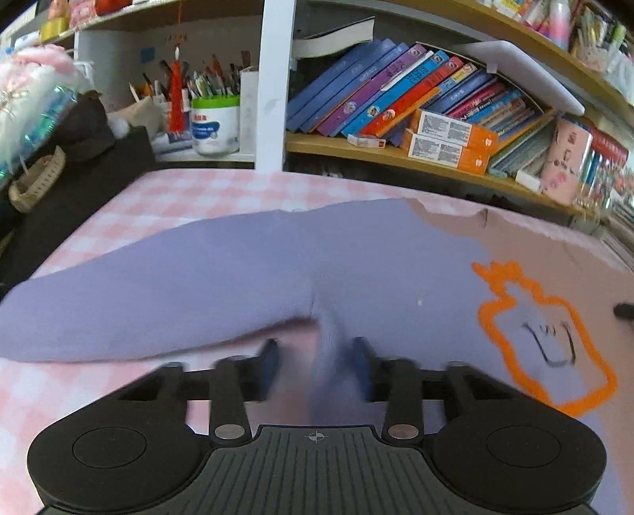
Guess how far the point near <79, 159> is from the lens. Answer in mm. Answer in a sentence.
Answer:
Along the camera's viewing axis, the point near <79, 159> is 274 millimeters out.
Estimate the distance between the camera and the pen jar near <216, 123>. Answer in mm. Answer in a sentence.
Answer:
The z-distance from the camera to the pen jar near <216, 123> is 419 millimeters.
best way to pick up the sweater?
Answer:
Pinch a fold gently, lift slowly, don't snag the knit.
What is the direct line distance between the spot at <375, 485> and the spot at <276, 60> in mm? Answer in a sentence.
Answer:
A string stretched from the spot at <375, 485> to the spot at <276, 60> would measure 424 millimeters.
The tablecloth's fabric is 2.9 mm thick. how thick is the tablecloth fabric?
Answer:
The tablecloth fabric is 2.9 mm thick.
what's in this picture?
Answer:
A gripper is over a lavender and beige sweater spread on a pink checked cloth, with shelves of books and pens behind it.
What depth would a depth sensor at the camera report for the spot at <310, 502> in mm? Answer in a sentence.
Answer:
In this image, the depth of the spot at <310, 502> is roughly 41 millimeters.
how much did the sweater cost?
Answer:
Can't tell from the photo.
